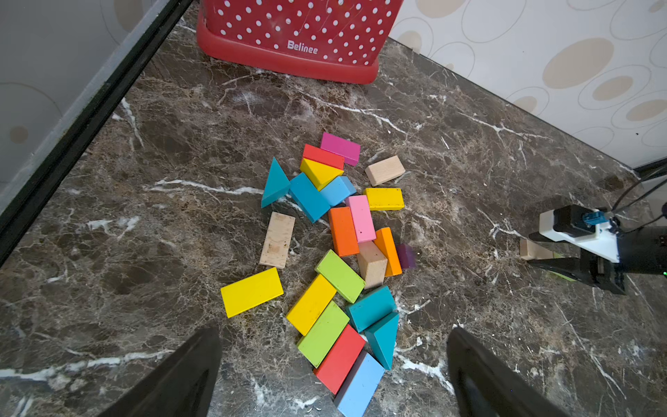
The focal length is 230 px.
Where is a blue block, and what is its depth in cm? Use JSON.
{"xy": [304, 193], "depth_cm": 30.5}
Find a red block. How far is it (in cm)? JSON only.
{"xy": [334, 368], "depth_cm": 25.4}
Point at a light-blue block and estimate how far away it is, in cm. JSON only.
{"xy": [353, 398], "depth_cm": 25.1}
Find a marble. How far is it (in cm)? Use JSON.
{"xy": [147, 232], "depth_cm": 25.3}
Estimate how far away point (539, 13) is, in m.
0.438
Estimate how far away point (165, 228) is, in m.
0.259
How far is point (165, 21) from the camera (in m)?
0.389
